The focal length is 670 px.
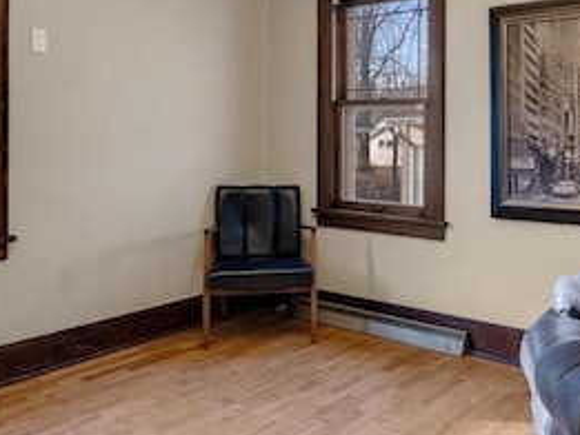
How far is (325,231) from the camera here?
4.40 m

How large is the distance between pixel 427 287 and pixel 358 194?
75 centimetres

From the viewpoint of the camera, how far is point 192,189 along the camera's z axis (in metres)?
4.31

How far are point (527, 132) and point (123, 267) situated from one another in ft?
7.79

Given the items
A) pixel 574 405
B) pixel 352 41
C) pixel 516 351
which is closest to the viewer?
pixel 574 405

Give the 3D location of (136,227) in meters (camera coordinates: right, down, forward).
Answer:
(-0.87, 0.04, 4.03)

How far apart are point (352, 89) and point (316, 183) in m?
0.66

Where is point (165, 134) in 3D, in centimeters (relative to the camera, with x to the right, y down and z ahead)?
(-74, -52, 411)

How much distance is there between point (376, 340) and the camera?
13.2 ft

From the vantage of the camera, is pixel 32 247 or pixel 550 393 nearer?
pixel 550 393

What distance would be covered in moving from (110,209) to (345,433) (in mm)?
1857

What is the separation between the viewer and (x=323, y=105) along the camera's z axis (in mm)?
4297

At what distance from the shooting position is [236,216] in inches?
169

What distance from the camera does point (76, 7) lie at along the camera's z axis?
358 centimetres

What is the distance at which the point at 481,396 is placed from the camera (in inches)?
125

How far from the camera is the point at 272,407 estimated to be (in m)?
3.14

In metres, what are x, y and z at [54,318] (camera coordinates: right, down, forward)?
(-1.20, 0.50, 3.71)

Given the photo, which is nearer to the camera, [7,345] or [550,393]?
[550,393]

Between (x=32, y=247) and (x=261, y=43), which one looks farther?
(x=261, y=43)

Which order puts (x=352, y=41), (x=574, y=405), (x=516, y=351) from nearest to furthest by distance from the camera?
1. (x=574, y=405)
2. (x=516, y=351)
3. (x=352, y=41)

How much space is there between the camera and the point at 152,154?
160 inches

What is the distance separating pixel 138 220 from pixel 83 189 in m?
0.40

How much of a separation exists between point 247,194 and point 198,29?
1089 mm
